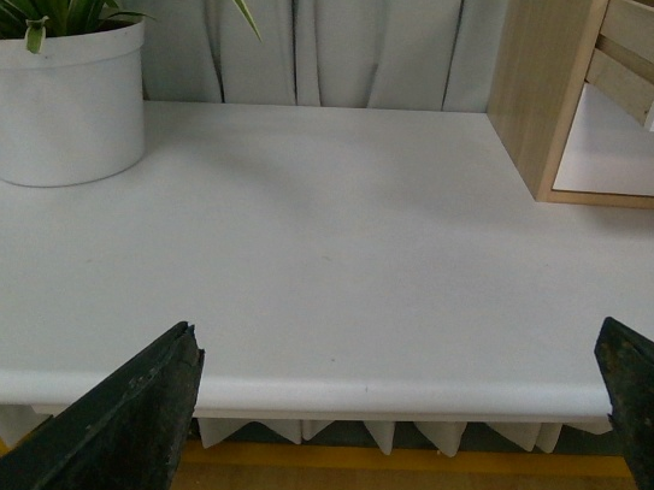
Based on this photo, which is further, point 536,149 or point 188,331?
point 536,149

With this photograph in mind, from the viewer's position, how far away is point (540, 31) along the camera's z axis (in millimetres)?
466

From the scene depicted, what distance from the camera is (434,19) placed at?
591mm

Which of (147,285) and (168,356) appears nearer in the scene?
(168,356)

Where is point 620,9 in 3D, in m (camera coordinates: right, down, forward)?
(0.211, -0.170, 0.335)

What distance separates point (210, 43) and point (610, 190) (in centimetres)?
51.3

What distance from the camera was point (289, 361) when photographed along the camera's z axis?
0.932 feet

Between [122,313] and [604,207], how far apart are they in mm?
423

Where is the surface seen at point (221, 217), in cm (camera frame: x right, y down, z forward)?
(-9.3, -2.4, 42.6)

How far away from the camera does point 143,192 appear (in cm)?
46.5

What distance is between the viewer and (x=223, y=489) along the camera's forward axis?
106.7cm

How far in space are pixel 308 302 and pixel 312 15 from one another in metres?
0.419

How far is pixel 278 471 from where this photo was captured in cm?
109.9

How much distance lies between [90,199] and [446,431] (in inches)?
34.12

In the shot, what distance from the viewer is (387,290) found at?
1.115 feet

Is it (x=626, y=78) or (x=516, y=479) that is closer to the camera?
(x=626, y=78)

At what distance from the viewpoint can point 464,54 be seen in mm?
616

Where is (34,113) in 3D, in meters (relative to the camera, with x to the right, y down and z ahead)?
(-0.248, -0.111, 0.414)

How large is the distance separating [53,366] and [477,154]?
46.3 cm

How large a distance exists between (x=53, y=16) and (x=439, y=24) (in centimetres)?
42.3

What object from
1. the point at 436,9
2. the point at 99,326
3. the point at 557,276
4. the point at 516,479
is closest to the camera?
the point at 99,326

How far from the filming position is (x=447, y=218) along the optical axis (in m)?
0.427

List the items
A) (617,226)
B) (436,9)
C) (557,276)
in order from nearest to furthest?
(557,276), (617,226), (436,9)
